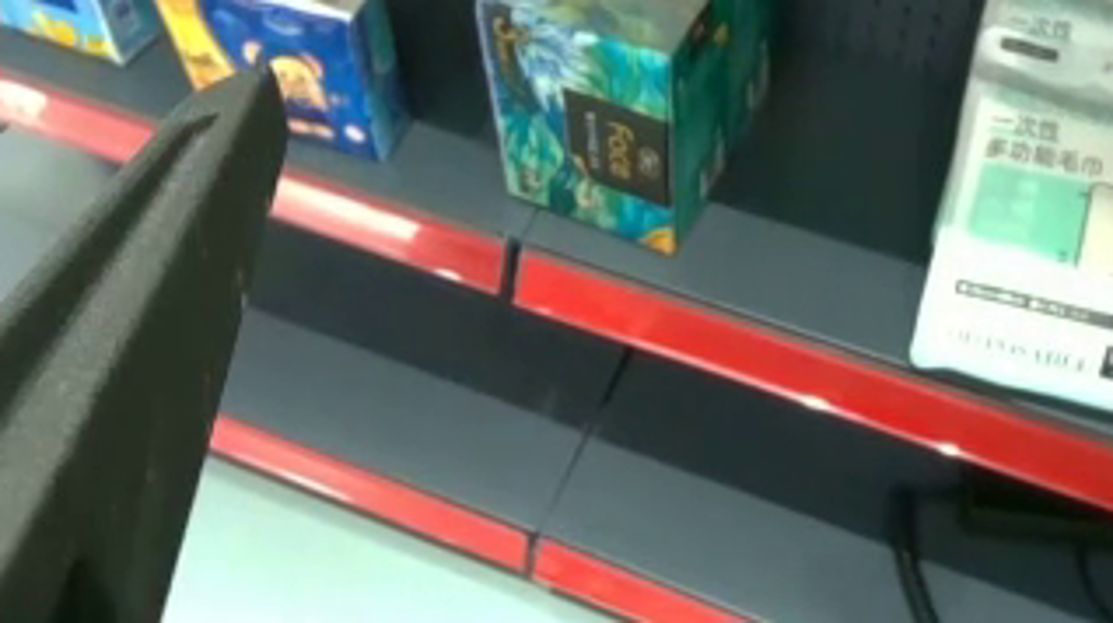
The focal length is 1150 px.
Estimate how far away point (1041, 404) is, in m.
0.685
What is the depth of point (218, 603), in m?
1.015
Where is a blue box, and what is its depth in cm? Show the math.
Position in the image: (253, 12)
Edge pixels: (166, 24), (398, 75)
Apparent span = sqrt((398 - 166)**2 + (75 - 24)**2) = 238 px
True span ~ 15.5 cm
Depth = focal length * true span / apparent span = 1150 * 15.5 / 238 = 74.9 cm
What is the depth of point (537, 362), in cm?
108.1
